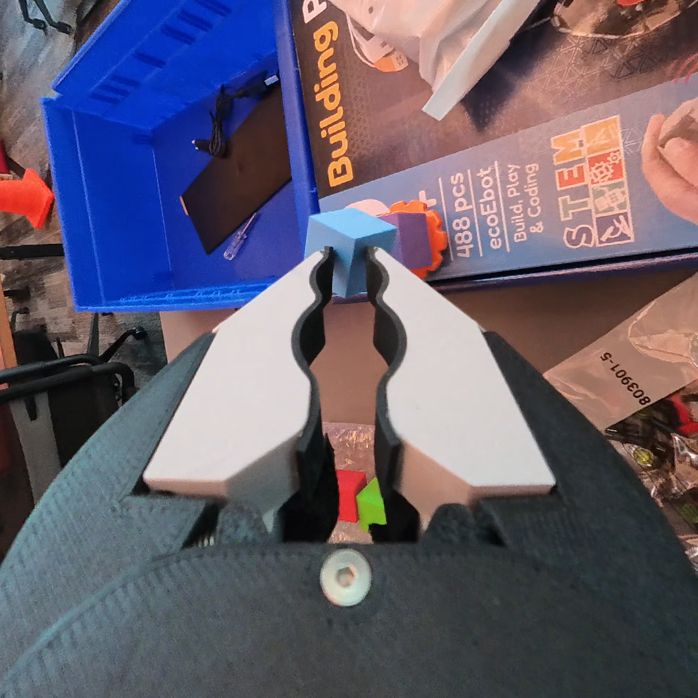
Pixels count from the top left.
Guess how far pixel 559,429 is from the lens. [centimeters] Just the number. 7.4
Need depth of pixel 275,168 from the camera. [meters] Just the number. 0.327
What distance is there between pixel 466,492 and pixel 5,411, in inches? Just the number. 54.6
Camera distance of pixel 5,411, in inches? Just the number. 43.2
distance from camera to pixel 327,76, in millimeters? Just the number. 214
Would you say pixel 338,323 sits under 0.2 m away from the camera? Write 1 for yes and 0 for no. 0
